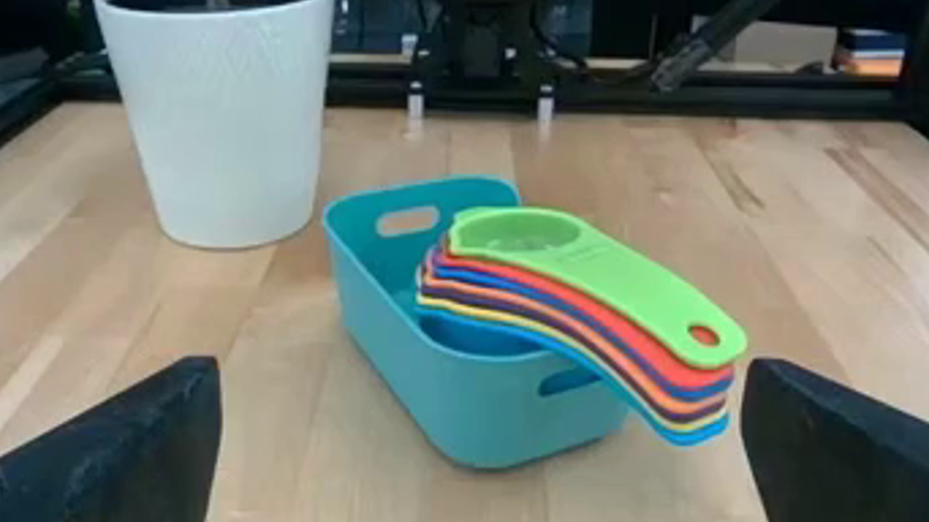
in my own camera frame should I move up or down so I'm pointing straight at the basket @ 506,406
Format: JSON -> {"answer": "down"}
What distance along the pointing axis separates the jaws from the basket @ 506,406? Give it in inches. Roughly is fine. Format: JSON -> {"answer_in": 7}
What's the forward offset of the white pot @ 221,69 from the fingertips along the tool axis? Give it in inches. Roughly is fine. Format: JSON -> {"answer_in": 14}
